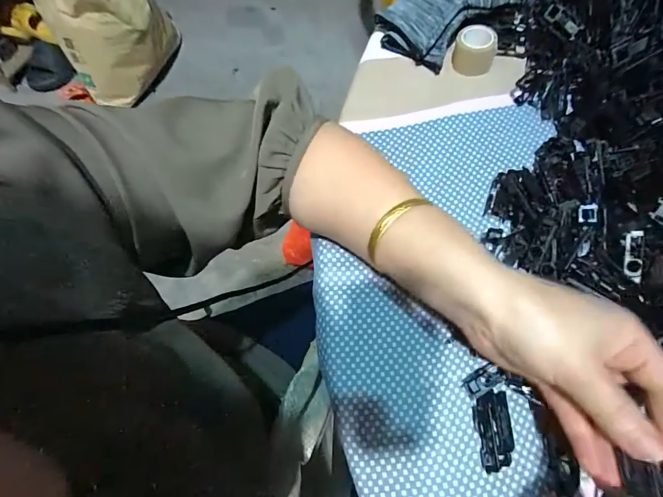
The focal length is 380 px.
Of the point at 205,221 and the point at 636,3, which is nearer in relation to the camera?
the point at 205,221

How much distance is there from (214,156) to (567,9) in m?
0.332

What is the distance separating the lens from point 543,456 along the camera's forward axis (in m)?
0.233

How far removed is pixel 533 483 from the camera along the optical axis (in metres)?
0.226

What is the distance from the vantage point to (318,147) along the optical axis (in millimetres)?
269

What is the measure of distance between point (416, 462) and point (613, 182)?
25.2 cm

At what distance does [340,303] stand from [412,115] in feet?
0.624

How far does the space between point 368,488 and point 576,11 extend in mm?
417

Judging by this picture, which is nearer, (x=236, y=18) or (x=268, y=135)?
(x=268, y=135)

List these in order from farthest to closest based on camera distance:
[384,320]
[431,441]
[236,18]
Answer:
[236,18] → [384,320] → [431,441]

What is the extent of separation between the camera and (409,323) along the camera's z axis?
275mm

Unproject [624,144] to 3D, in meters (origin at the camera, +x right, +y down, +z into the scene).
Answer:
(0.227, -0.080, 0.283)

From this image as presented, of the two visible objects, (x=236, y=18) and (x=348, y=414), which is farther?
(x=236, y=18)

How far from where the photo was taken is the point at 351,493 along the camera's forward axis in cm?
57.0

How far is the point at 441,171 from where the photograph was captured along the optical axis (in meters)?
0.327

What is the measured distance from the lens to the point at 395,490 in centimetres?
23.2

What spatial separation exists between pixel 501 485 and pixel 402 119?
11.84 inches

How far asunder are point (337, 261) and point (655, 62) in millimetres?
288

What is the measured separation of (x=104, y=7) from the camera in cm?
122.1

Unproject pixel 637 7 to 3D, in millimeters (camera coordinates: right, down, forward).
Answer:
(240, -188, 292)

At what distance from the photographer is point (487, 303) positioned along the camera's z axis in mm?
185

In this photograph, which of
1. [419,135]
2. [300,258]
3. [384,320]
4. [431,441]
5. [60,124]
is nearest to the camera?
[60,124]

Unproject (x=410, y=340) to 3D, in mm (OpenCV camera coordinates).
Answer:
(58, 67, 269)
